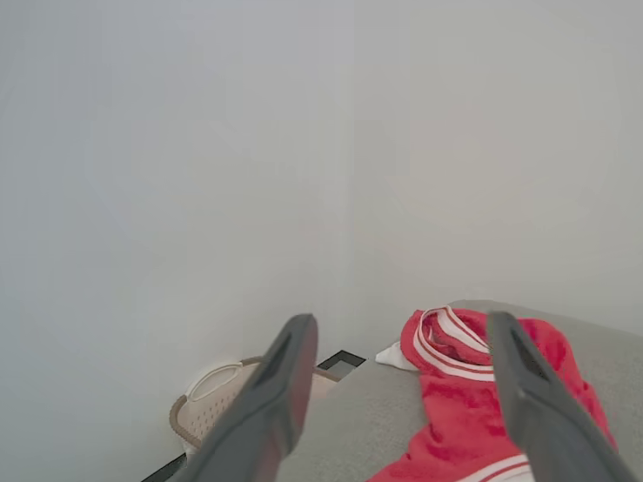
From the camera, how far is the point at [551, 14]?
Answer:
Around 58.7 cm.
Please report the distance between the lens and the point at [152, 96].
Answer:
Around 62.0 cm.
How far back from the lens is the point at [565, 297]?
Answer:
Around 68.3 cm.
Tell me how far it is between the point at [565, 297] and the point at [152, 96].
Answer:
Around 70.8 cm.
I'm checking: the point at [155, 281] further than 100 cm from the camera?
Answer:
No.
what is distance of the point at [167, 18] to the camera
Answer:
Around 61.3 cm.
